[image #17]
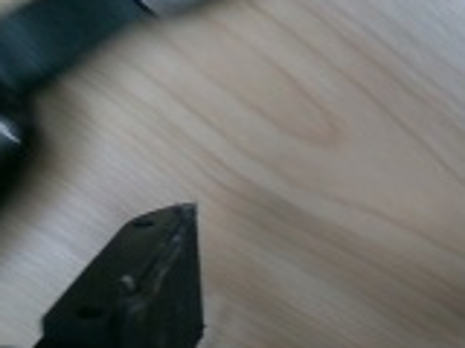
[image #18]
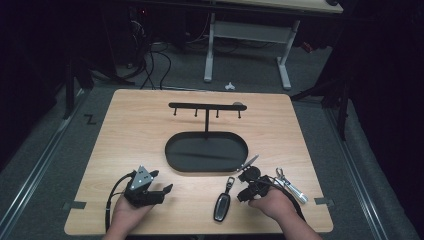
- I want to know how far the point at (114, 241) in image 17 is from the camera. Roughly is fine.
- 9 cm.
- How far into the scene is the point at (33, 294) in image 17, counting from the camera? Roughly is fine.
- 12 cm.
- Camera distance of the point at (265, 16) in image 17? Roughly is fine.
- 12 cm.
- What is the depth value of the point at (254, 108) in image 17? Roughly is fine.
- 12 cm.
